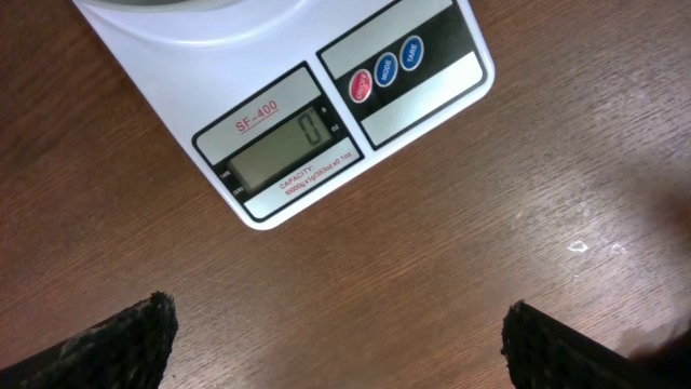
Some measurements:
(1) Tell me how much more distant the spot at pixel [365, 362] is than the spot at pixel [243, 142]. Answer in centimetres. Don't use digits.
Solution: Six centimetres.
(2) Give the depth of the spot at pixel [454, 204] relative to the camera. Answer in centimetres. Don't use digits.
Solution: Twenty-one centimetres.
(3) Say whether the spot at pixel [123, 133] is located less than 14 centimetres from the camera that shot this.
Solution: No.
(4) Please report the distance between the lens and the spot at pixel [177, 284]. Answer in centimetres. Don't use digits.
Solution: Twenty-one centimetres.
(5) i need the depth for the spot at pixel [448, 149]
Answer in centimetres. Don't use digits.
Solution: Twenty centimetres.
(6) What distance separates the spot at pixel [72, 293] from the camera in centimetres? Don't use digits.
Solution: Twenty-one centimetres.
